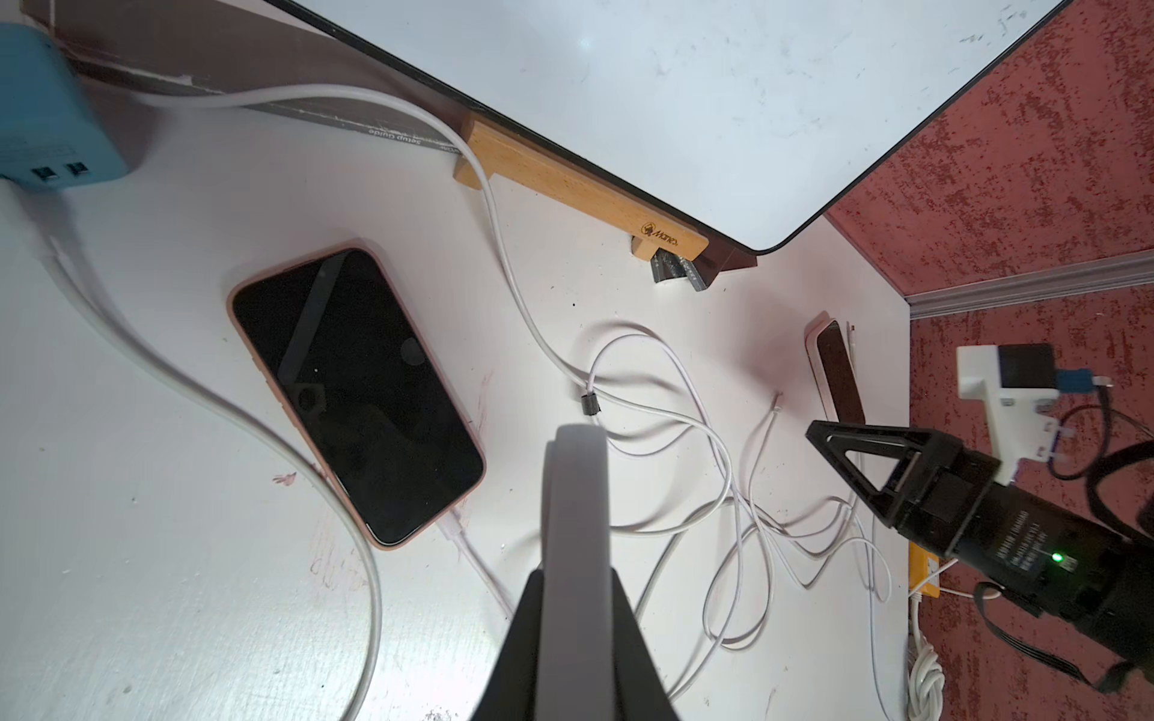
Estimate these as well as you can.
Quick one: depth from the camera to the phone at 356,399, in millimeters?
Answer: 220 millimeters.
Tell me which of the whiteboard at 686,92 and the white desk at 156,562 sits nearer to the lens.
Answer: The white desk.
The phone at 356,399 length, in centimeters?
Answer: 15.1 centimeters.
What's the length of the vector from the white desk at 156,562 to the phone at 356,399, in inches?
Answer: 4.0 inches.
